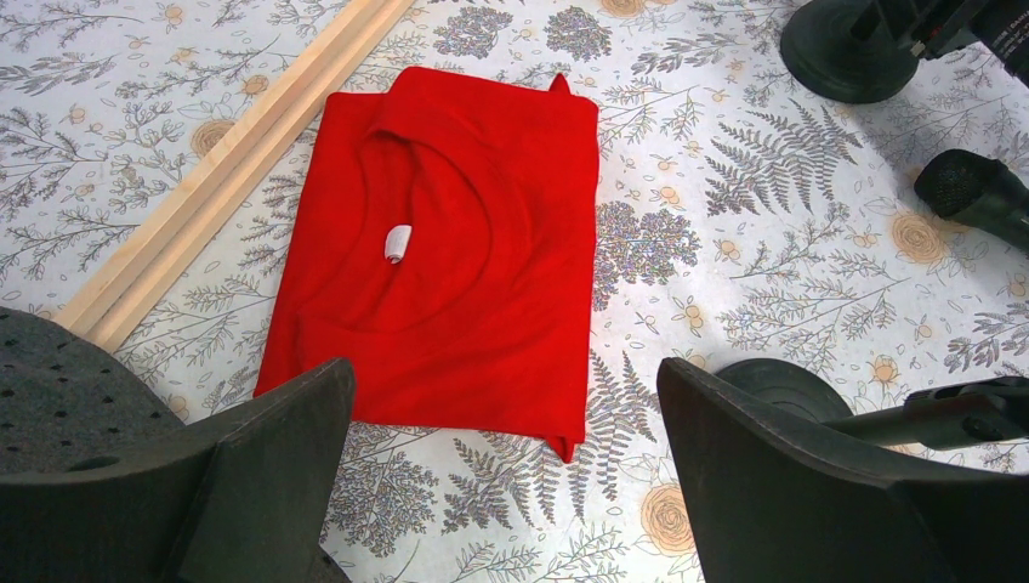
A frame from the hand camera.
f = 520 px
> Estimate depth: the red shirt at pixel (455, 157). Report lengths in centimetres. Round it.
36
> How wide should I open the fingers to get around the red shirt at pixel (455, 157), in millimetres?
199
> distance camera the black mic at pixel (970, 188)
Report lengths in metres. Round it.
0.37
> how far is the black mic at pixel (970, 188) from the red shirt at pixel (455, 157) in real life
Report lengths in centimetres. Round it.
37
